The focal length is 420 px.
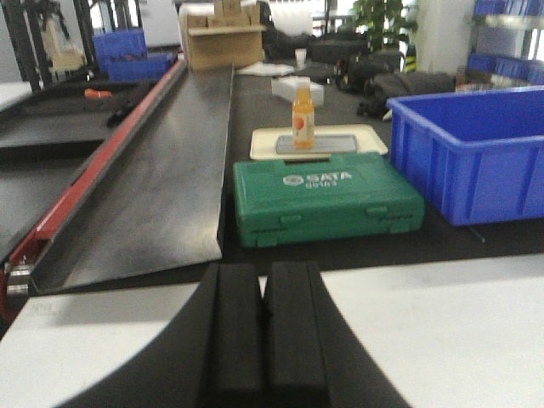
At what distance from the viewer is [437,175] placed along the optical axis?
812 mm

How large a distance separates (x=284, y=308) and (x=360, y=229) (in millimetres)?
695

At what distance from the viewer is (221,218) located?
716mm

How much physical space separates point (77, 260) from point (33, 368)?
189 millimetres

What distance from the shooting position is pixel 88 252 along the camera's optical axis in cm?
75.4

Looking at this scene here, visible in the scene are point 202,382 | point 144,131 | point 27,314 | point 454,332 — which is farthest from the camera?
point 144,131

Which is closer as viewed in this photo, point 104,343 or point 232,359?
point 232,359

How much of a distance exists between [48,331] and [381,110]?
1.204 metres

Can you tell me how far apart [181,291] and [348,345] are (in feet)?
2.241

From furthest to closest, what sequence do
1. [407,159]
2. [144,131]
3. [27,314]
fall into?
[144,131]
[407,159]
[27,314]

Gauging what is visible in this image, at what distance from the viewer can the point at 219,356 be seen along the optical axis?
82 millimetres

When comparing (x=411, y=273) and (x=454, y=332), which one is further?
(x=411, y=273)

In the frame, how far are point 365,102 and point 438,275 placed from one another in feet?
2.974

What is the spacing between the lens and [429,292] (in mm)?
689

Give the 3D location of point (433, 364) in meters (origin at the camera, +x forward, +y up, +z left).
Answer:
(0.564, -0.238, -0.229)

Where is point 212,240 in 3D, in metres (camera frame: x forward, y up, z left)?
(0.706, -0.091, 0.082)

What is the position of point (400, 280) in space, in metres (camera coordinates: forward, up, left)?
(0.720, -0.162, -0.237)

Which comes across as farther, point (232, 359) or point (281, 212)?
point (281, 212)

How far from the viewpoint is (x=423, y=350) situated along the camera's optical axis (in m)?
0.586

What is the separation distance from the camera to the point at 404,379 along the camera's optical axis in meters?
0.545

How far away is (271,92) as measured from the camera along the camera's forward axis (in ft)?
6.410

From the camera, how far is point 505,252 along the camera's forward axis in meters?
0.764

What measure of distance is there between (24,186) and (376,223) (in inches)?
44.42
